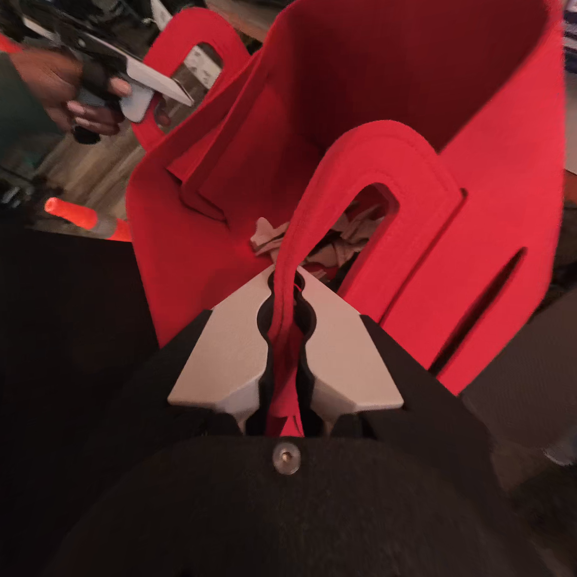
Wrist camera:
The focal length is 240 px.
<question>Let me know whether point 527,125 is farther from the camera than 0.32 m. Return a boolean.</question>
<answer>False</answer>
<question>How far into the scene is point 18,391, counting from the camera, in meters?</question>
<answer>0.163 m</answer>
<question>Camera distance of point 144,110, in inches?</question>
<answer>11.3 in</answer>
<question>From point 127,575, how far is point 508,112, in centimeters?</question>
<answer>20.8 cm</answer>
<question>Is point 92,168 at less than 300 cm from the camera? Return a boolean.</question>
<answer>True</answer>
